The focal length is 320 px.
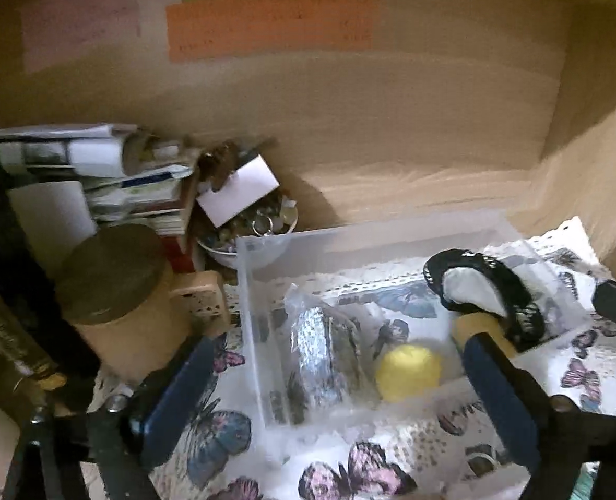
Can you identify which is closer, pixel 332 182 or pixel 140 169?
pixel 140 169

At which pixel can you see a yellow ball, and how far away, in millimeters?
[407, 372], 205 millimeters

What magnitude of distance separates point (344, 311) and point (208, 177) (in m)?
0.174

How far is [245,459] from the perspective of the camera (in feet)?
0.618

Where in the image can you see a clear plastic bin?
(255, 328)

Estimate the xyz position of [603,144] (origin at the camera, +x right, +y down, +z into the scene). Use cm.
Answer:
(39.6, -14.6, 27.8)

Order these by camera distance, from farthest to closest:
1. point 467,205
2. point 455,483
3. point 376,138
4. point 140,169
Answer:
point 467,205, point 376,138, point 140,169, point 455,483

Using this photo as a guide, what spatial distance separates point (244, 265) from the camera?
0.233 meters

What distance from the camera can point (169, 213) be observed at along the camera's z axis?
24.7cm

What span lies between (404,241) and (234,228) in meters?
0.164

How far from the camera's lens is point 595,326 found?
24.5cm

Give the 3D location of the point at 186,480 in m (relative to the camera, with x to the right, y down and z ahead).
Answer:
(-0.090, 0.161, 0.171)

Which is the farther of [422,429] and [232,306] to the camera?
[232,306]

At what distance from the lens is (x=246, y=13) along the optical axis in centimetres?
24.0

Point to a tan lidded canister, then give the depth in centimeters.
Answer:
(119, 297), 16.7 centimeters

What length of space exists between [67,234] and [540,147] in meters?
0.612

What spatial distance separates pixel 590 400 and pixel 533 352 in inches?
5.05

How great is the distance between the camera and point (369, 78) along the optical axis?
0.306 m

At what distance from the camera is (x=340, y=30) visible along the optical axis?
26.7cm

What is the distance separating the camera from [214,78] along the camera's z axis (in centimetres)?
27.7
